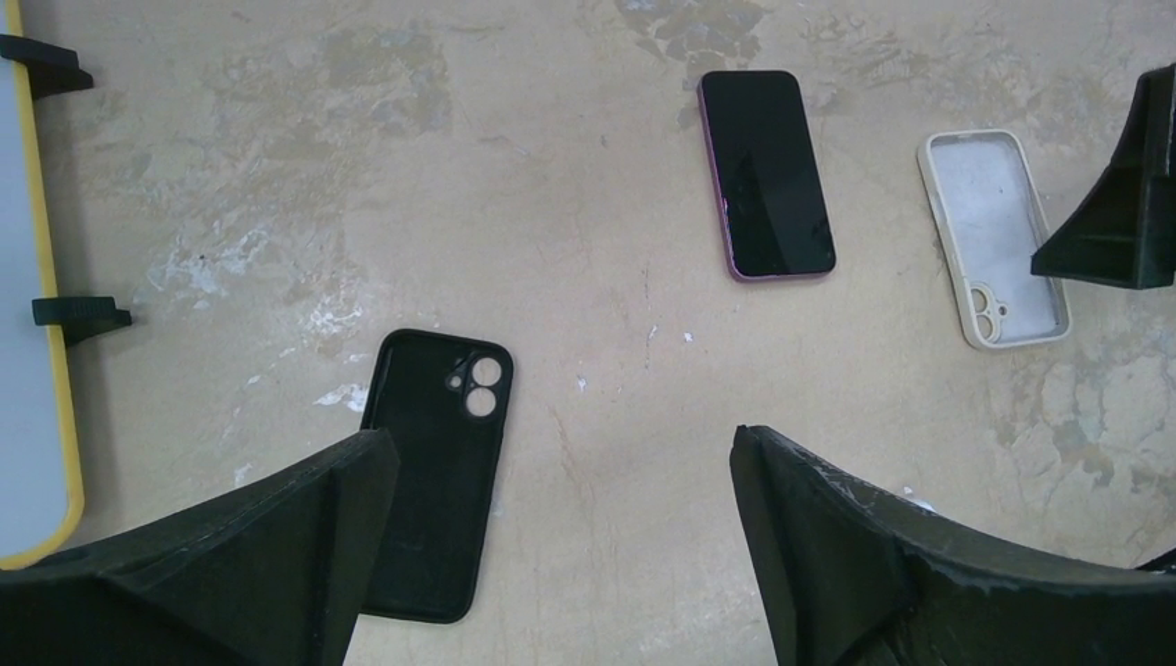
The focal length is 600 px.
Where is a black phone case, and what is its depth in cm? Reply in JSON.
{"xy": [447, 440], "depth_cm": 33.1}
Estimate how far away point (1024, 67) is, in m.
0.44
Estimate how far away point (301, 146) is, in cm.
35.6
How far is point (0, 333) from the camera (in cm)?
28.0
